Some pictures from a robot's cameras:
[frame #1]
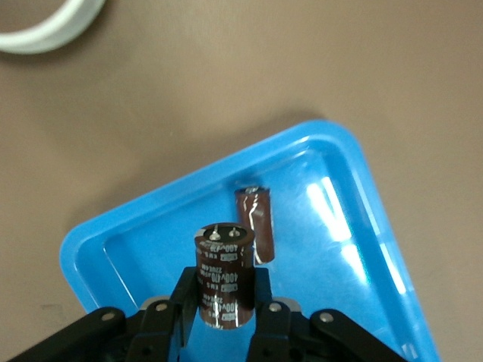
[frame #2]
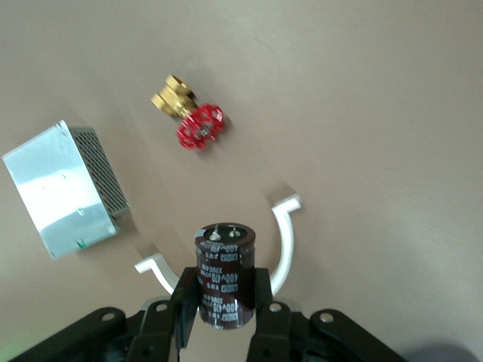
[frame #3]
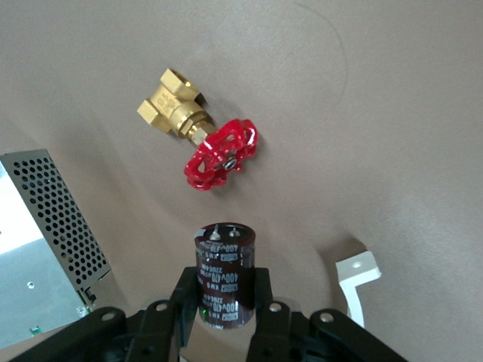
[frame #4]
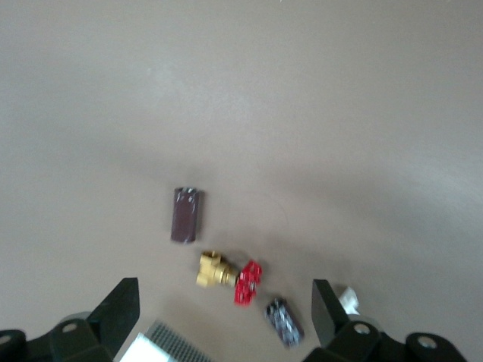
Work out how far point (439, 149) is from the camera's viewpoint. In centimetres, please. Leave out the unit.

30.6

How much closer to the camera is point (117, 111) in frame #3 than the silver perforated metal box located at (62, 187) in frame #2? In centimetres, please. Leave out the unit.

11.1

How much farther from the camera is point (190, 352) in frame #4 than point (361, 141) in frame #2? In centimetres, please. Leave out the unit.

9.0

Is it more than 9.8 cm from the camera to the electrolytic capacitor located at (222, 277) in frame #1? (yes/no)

Yes

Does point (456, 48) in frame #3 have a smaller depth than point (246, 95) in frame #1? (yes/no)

Yes

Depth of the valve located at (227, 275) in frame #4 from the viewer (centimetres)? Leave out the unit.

33.8

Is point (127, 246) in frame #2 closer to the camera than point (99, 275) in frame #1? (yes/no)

No

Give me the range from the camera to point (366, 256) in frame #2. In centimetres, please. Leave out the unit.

29.9

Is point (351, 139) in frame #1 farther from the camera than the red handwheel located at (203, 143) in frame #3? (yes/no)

Yes

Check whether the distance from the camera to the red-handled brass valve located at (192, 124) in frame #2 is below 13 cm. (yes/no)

No

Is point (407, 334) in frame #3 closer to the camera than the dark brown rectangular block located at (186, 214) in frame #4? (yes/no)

Yes

